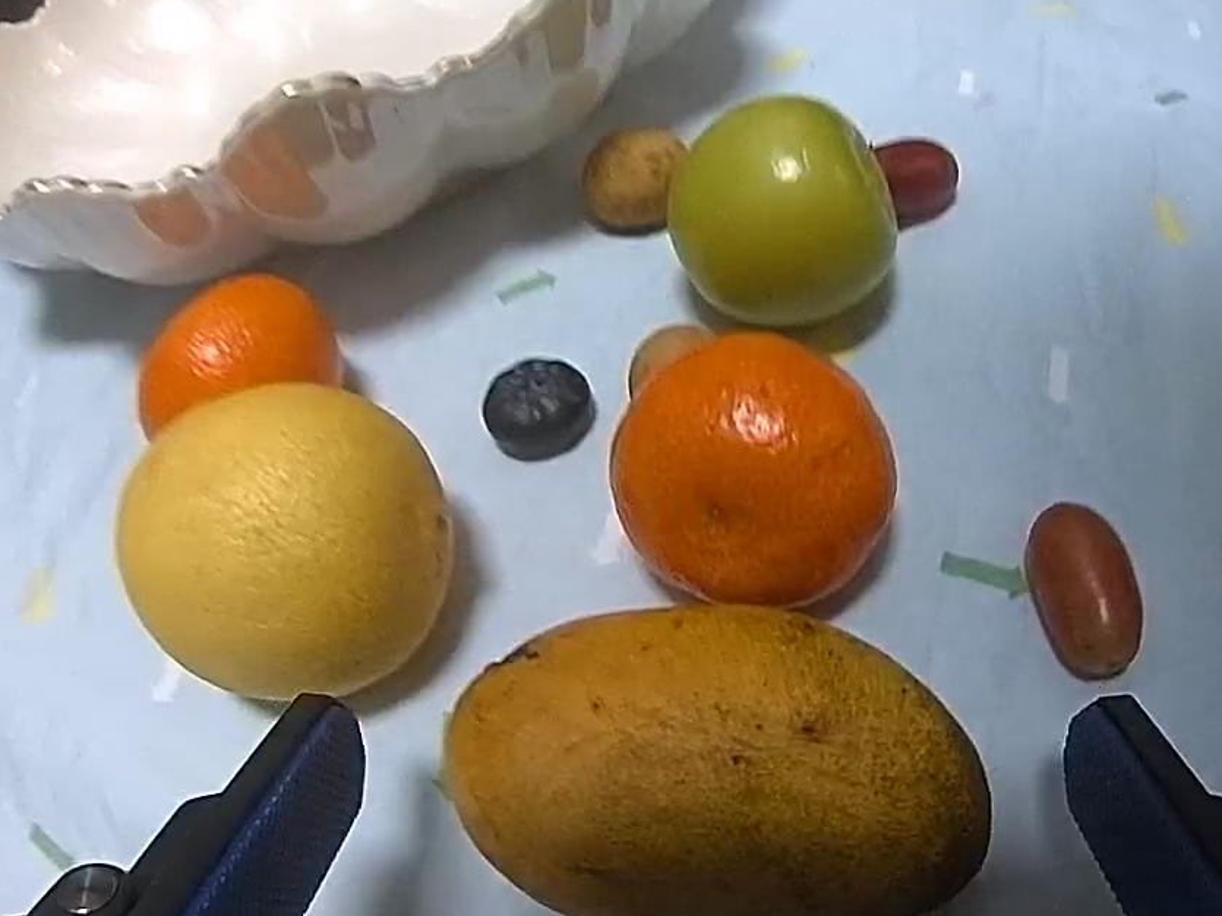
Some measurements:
the dark blueberry width across:
2.1 centimetres
the green apple real width:
4.3 centimetres
which farther the green apple vs the white scalloped bowl:
The white scalloped bowl
